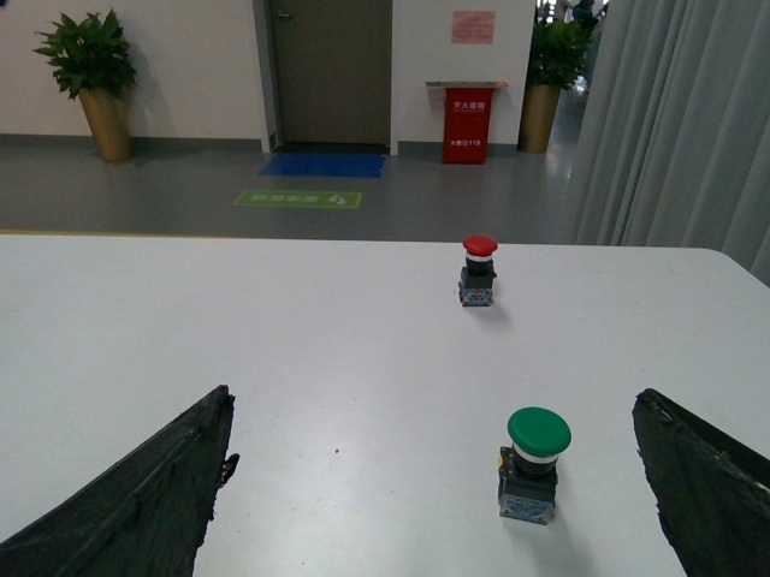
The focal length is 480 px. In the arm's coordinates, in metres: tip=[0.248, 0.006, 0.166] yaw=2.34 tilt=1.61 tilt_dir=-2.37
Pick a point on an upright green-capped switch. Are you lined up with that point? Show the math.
Upright green-capped switch: at (532, 462)
Where the gripper would land if it went straight down: below the picture
Error right in the picture ≈ 0.074 m
Error up in the picture ≈ 0.125 m
Picture right, in the arm's axes = (cos(yaw), sin(yaw)) = (cos(2.34), sin(2.34)) = (-0.696, 0.718)
Picture up, in the arm's axes = (-sin(yaw), cos(yaw)) = (-0.718, -0.696)
Move = error right * picture right + error up * picture up = 0.074 * (-0.696, 0.718) + 0.125 * (-0.718, -0.696) = (-0.141, -0.034) m
Target = tip + move = (0.248, 0.006) + (-0.141, -0.034) = (0.107, -0.028) m
Length of the move = sqrt((-0.141)^2 + (-0.034)^2) = 0.145 m
Lined up (within 0.02 m)? 0.145 >= 0.02, so no
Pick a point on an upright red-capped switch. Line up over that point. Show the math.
Upright red-capped switch: at (478, 271)
Where the gripper would land if it went straight down: below the picture
Error right in the picture ≈ 0.086 m
Error up in the picture ≈ 0.400 m
Picture right, in the arm's axes = (cos(yaw), sin(yaw)) = (cos(2.34), sin(2.34)) = (-0.696, 0.718)
Picture up, in the arm's axes = (-sin(yaw), cos(yaw)) = (-0.718, -0.696)
Move = error right * picture right + error up * picture up = 0.086 * (-0.696, 0.718) + 0.400 * (-0.718, -0.696) = (-0.347, -0.217) m
Target = tip + move = (0.248, 0.006) + (-0.347, -0.217) = (-0.099, -0.211) m
Length of the move = sqrt((-0.347)^2 + (-0.217)^2) = 0.409 m
Lined up before moving (within 0.02 m)? 0.409 >= 0.02, so no
